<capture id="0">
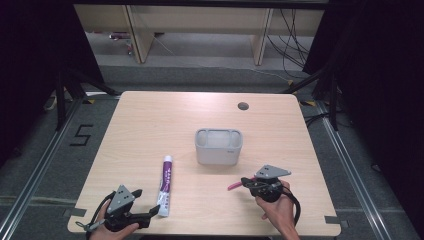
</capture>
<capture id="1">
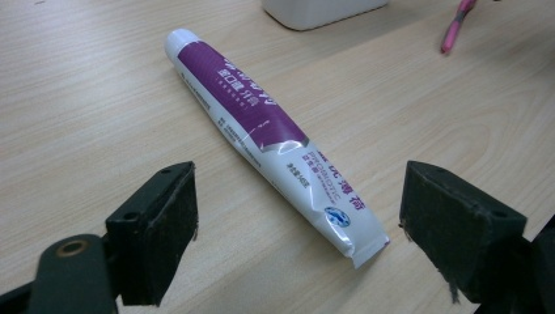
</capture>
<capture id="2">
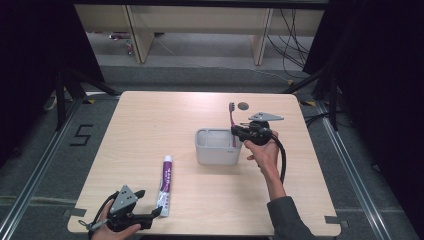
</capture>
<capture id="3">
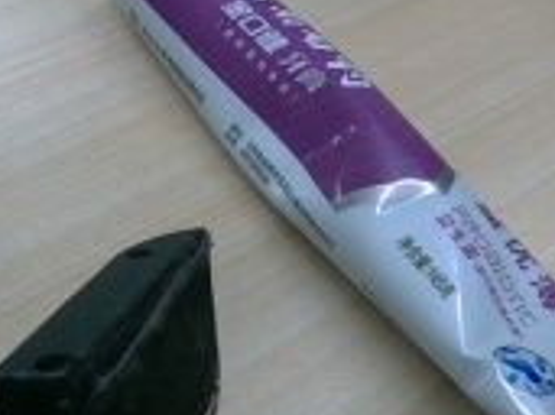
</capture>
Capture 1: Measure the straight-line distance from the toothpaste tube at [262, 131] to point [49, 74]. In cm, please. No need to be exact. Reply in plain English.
My estimate is 17 centimetres.

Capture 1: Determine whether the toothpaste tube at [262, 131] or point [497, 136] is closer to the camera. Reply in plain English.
The toothpaste tube at [262, 131], by the look of it.

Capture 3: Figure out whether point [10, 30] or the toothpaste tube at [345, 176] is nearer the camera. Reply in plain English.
The toothpaste tube at [345, 176] is closer to the camera.

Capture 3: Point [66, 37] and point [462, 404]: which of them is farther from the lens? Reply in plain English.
I think point [66, 37].

